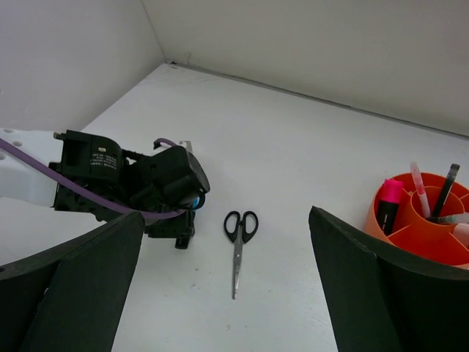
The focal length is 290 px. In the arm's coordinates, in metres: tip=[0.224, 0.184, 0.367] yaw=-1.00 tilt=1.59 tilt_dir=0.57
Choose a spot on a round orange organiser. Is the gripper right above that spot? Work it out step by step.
Round orange organiser: at (429, 240)
Where the gripper would land: (272, 350)
Offset right in the image ≈ 0.225 m
Offset up in the image ≈ 0.106 m
Image right, in the arm's axes = (cos(yaw), sin(yaw)) = (cos(-1.00), sin(-1.00)) = (0.540, -0.841)
Image up, in the arm's axes = (-sin(yaw), cos(yaw)) = (0.841, 0.540)
Move = offset right × image right + offset up × image up = 0.225 × (0.540, -0.841) + 0.106 × (0.841, 0.540) = (0.211, -0.132) m
Goal = tip + move = (0.224, 0.184) + (0.211, -0.132) = (0.435, 0.052) m
Length of the move = √(0.211² + (-0.132)²) = 0.249 m
Lined up (within 0.02 m)? 0.249 ≥ 0.02, so no
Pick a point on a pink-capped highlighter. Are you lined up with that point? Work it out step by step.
Pink-capped highlighter: at (391, 192)
Where the gripper would land: (272, 350)
Offset right in the image ≈ 0.193 m
Offset up in the image ≈ 0.171 m
Image right, in the arm's axes = (cos(yaw), sin(yaw)) = (cos(-1.00), sin(-1.00)) = (0.540, -0.841)
Image up, in the arm's axes = (-sin(yaw), cos(yaw)) = (0.841, 0.540)
Move = offset right × image right + offset up × image up = 0.193 × (0.540, -0.841) + 0.171 × (0.841, 0.540) = (0.248, -0.070) m
Goal = tip + move = (0.224, 0.184) + (0.248, -0.070) = (0.472, 0.114) m
Length of the move = √(0.248² + (-0.070)²) = 0.258 m
Lined up (within 0.02 m)? 0.258 ≥ 0.02, so no
